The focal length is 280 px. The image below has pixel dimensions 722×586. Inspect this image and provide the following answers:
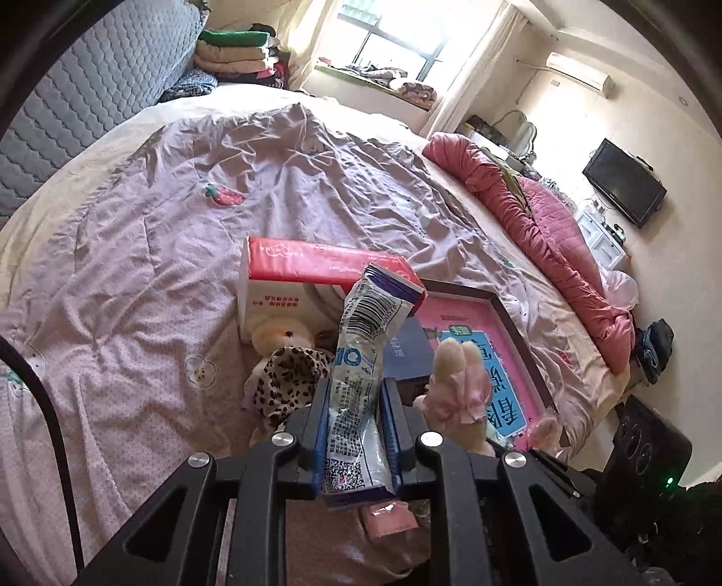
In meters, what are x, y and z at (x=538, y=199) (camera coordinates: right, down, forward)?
(0.811, -0.521, 0.975)

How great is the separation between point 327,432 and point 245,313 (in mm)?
156

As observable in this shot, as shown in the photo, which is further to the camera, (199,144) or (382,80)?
(382,80)

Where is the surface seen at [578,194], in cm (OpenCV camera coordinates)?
(206.2, -113.8, 179.0)

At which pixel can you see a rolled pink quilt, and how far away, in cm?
(541, 221), 87.9 cm

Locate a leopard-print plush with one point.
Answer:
(289, 374)

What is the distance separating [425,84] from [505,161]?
1.222 m

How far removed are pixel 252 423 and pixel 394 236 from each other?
0.389m

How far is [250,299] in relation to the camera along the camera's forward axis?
209 millimetres

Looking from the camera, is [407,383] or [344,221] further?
[344,221]

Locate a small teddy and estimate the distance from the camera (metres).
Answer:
(275, 336), 0.204 metres

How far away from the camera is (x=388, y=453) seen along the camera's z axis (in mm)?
87

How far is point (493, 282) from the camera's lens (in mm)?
553

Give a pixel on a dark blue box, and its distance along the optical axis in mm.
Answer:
(406, 352), 244 mm

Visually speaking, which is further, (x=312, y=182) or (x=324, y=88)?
(x=324, y=88)

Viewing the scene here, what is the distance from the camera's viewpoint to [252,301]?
211 mm

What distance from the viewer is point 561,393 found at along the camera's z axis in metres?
0.386

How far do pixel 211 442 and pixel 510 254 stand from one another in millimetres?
868

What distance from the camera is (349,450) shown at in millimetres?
92

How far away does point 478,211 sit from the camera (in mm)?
876

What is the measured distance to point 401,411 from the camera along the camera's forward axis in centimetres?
9.4
